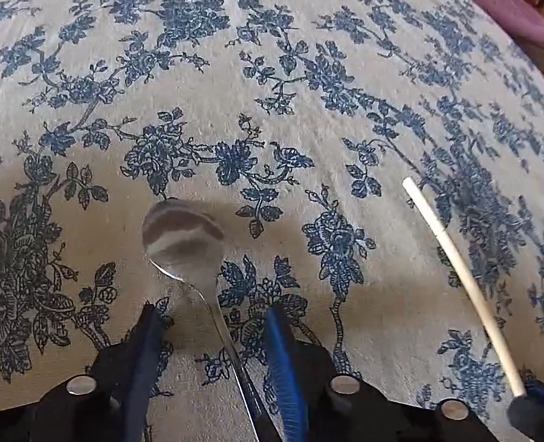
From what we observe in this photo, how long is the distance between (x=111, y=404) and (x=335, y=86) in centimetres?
19.1

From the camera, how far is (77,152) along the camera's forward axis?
0.492 feet

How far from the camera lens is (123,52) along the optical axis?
0.620 ft

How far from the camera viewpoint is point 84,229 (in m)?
0.135

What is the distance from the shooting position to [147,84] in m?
0.179

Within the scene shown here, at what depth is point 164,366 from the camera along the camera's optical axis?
4.60 inches

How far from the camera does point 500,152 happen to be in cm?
20.9

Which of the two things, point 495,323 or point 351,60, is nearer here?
point 495,323

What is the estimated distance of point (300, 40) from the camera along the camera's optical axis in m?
0.221

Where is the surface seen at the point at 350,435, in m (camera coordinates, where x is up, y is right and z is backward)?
(-0.042, 0.017, -0.064)

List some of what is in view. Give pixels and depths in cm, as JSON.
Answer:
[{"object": "table", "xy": [214, 52], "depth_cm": 20.0}]

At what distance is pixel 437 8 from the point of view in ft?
1.008

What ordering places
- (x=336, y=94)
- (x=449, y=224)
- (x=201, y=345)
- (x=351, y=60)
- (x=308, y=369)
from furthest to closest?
1. (x=351, y=60)
2. (x=336, y=94)
3. (x=449, y=224)
4. (x=201, y=345)
5. (x=308, y=369)

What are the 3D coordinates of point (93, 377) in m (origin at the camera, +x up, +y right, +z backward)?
(-0.037, -0.040, -0.074)

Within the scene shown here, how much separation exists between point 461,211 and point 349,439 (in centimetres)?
14.7

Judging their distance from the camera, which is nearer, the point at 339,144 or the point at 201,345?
the point at 201,345

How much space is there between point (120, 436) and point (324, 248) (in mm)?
107

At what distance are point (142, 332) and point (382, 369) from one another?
0.090 meters
